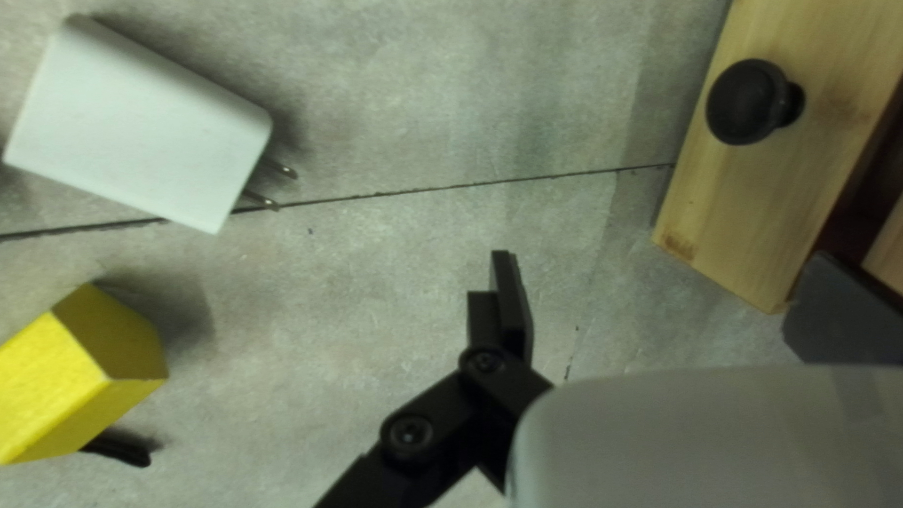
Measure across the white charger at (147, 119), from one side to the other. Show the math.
Physical size: about 4.0 cm
Edge pixels: (113, 199), (172, 62)
Size in the image = sqrt((172 - 113)^2 + (199 - 62)^2) = 149 px
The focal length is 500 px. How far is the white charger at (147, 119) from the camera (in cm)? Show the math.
Distance from the camera = focal length * physical size / size in the image = 500 * 4.0 / 149 = 13.4 cm
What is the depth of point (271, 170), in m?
0.174
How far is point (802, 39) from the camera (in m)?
0.185
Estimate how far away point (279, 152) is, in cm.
17.2
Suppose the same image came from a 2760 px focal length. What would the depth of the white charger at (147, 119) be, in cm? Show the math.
Distance from the camera = focal length * physical size / size in the image = 2760 * 4.0 / 149 = 74.1 cm
